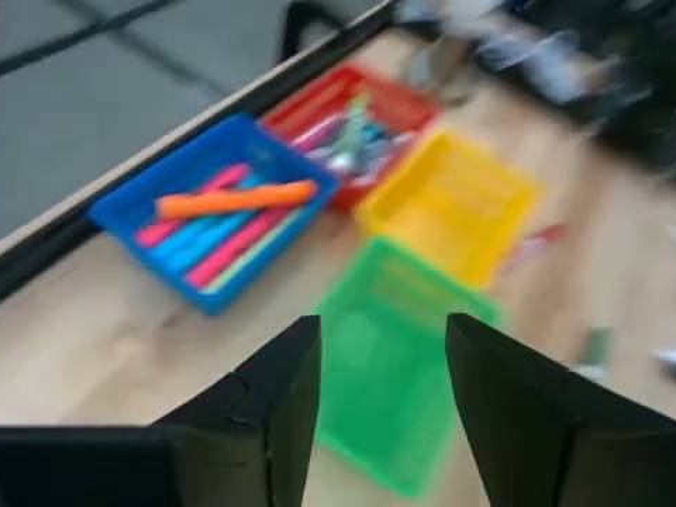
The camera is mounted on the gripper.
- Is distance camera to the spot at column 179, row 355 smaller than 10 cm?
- nope
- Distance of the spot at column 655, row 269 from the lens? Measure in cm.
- 47.1 cm
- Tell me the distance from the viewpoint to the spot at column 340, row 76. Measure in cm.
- 47.2 cm
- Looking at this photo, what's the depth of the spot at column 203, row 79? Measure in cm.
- 186.5 cm
